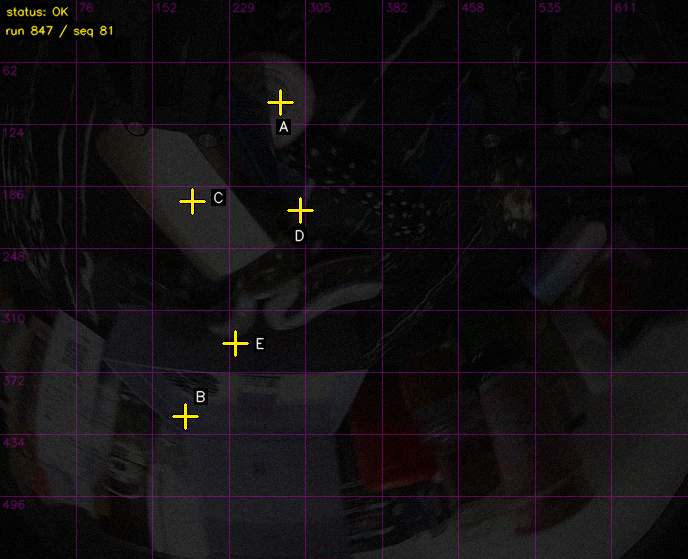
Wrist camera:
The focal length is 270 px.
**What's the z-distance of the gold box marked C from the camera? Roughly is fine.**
4 in

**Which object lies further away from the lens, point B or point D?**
point B

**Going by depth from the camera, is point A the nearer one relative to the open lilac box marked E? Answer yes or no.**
yes

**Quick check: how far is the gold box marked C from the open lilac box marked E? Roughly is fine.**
5 in

